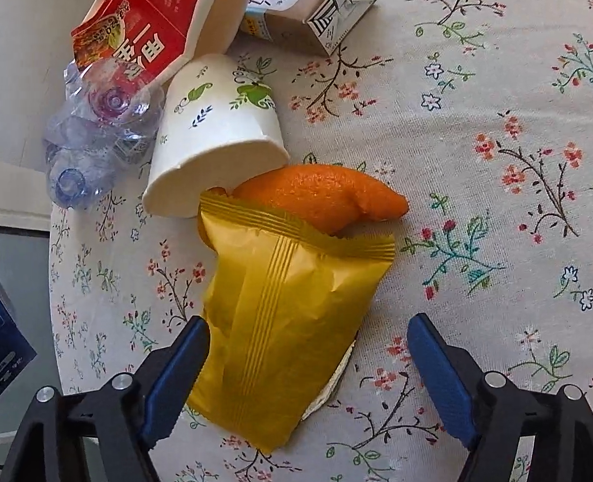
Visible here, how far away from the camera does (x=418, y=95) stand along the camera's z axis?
4.56 inches

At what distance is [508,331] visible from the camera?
0.310 ft

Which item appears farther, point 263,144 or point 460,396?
point 263,144

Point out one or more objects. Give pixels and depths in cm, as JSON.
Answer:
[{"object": "yellow wrapper", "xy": [281, 324], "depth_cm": 10.4}]

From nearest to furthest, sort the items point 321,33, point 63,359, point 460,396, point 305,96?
point 460,396 → point 321,33 → point 305,96 → point 63,359

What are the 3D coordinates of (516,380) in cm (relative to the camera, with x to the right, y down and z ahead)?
(9.1, 5.8, 8.9)

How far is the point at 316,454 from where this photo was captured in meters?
0.125

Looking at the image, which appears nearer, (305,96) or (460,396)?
(460,396)

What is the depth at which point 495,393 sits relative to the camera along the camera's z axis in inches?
2.37

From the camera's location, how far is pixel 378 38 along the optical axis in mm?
125

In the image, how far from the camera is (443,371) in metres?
0.077

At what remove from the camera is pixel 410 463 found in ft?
0.339

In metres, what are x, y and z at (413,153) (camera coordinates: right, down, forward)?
(0.049, -0.037, 0.117)

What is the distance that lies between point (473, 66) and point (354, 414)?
170mm

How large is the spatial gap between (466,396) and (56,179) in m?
0.294

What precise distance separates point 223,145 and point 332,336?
0.278 feet

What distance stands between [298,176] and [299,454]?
138 millimetres

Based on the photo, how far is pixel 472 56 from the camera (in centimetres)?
10.4
